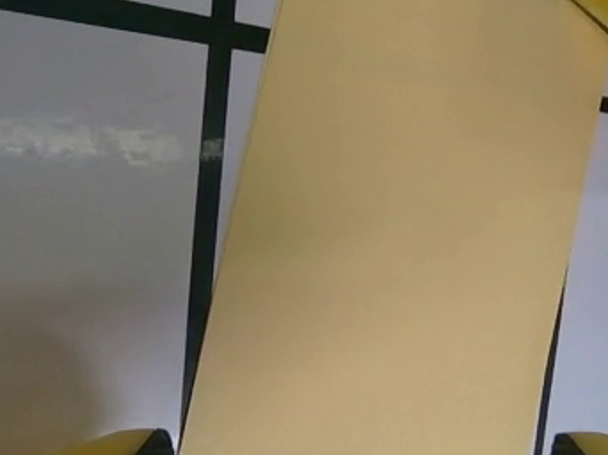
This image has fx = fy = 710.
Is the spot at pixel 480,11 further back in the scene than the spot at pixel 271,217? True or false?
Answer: true
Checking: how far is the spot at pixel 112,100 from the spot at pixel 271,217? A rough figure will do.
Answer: 3 cm
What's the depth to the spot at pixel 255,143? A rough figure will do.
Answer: 11 cm
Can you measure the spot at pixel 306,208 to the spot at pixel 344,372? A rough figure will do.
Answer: 3 cm
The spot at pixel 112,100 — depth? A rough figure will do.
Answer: 10 cm
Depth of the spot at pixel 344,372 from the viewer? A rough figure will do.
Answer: 13 cm
